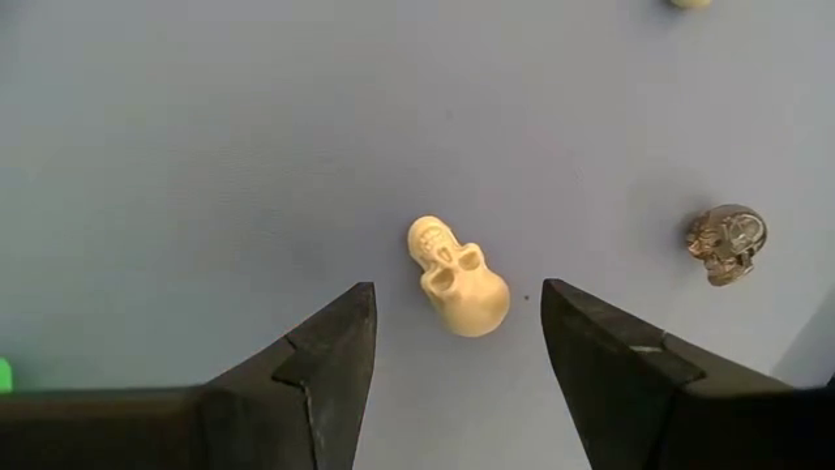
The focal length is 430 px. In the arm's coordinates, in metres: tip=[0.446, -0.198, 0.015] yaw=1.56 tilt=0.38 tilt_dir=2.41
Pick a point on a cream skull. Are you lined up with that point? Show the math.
Cream skull: pixel (467, 291)
Where the gripper would land: (456, 306)
Error right in the picture ~ 0.002 m
Error up in the picture ~ 0.004 m
Picture right, in the arm's axes = (cos(yaw), sin(yaw)) = (cos(1.56), sin(1.56)) = (0.011, 1.000)
Picture up, in the arm's axes = (-sin(yaw), cos(yaw)) = (-1.000, 0.011)
Move = error right * picture right + error up * picture up = 0.002 * (0.011, 1.000) + 0.004 * (-1.000, 0.011) = (-0.004, 0.002) m
Target = tip + move = (0.446, -0.198) + (-0.004, 0.002) = (0.442, -0.196) m
Length of the move = sqrt((-0.004)**2 + 0.002**2) = 0.004 m
Lined up (within 0.02 m)? 0.004 < 0.02, so yes
